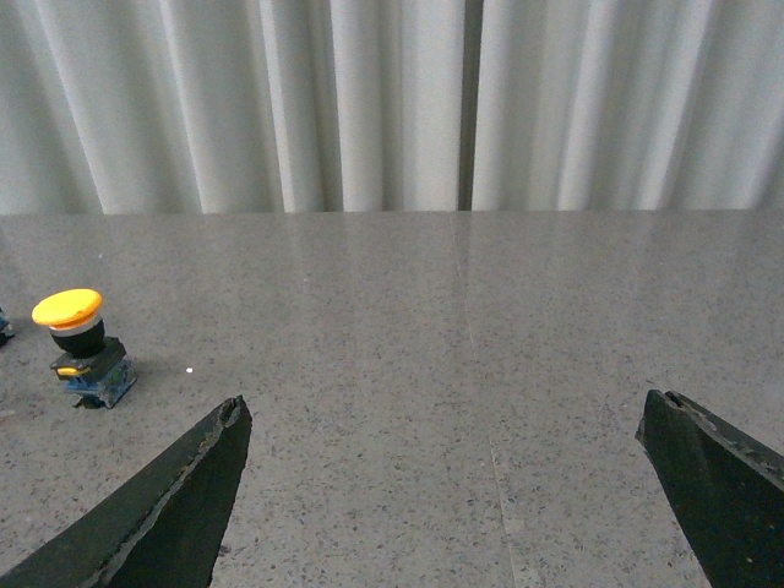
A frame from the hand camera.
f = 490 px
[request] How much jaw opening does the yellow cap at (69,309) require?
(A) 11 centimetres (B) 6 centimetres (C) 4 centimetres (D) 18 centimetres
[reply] (C) 4 centimetres
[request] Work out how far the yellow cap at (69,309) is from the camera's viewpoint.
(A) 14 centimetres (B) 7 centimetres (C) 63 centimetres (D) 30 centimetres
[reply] (D) 30 centimetres
